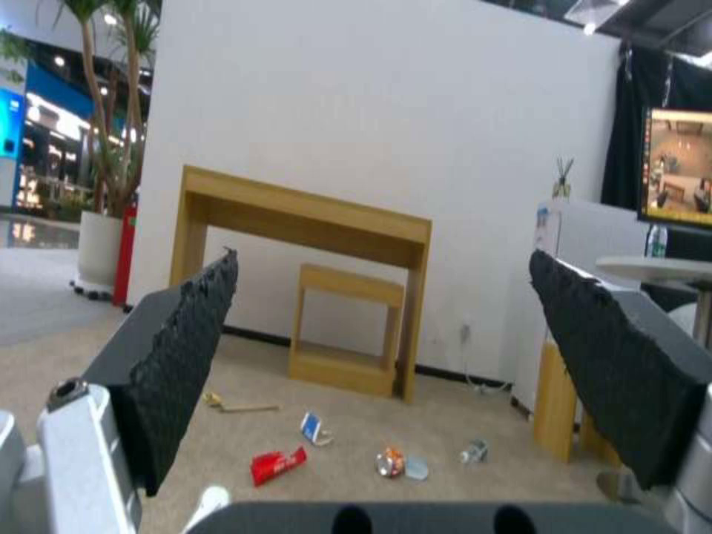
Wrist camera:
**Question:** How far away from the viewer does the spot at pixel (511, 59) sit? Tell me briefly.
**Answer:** The camera is 2.54 metres from the spot at pixel (511, 59).

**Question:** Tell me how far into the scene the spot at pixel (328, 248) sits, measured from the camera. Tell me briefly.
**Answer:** Depth: 2.23 metres.

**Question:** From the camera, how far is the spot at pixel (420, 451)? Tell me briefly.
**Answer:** I'd say 1.44 metres.

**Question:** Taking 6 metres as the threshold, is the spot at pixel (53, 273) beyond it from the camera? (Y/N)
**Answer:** N

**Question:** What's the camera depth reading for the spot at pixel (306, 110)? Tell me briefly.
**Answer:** Maybe 2.44 metres.

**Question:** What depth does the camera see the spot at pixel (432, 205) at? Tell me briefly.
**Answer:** The camera is 2.52 metres from the spot at pixel (432, 205).

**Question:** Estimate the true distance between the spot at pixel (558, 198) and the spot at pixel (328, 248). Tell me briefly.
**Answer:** Best guess: 1.37 metres.

